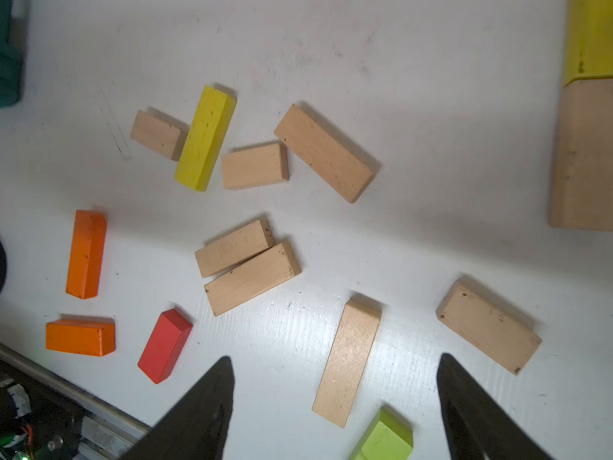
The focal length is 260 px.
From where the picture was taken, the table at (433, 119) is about 19.5 centimeters away.
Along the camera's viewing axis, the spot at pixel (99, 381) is 31.3 centimeters out.
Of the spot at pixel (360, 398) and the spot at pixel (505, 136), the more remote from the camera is the spot at pixel (360, 398).
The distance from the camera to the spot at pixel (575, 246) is 16.5 centimeters.
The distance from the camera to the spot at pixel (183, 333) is 26.4 centimeters.
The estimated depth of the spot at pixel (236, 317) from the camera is 25.4 centimeters.
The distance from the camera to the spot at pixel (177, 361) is 27.7 centimeters.
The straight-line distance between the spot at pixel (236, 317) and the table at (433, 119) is 23.7 centimeters.
